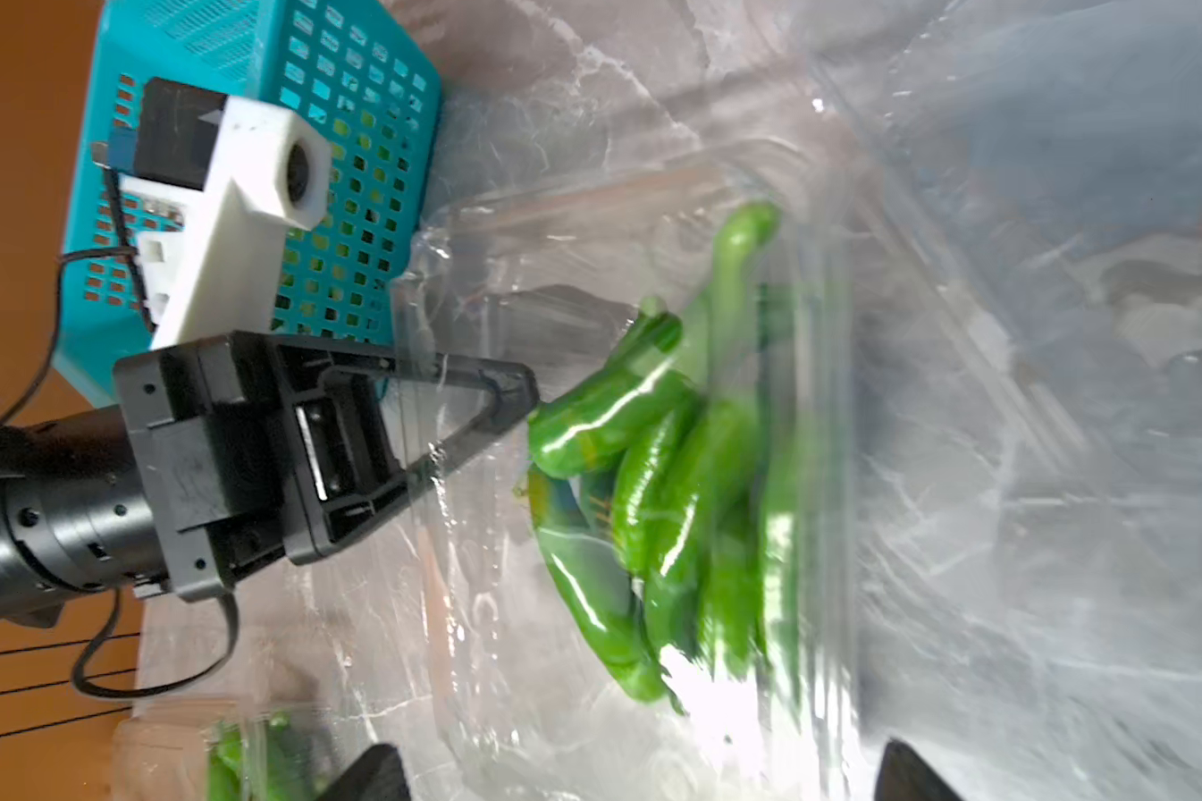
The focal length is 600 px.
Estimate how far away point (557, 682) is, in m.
0.262
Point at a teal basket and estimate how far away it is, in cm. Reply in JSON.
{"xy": [329, 60], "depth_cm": 28.3}
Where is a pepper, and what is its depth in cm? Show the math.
Position in the image: (651, 455)
Opposite edges: (619, 562), (667, 412)
Span in the image = sqrt((667 - 619)^2 + (562 - 412)^2) = 157 px
True span ≈ 4.3 cm
Depth = focal length * true span / span in the image = 600 * 4.3 / 157 = 16.4 cm
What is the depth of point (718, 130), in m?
0.237
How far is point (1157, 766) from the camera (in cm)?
14.4
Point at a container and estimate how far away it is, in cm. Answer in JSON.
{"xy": [686, 790], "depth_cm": 22.0}
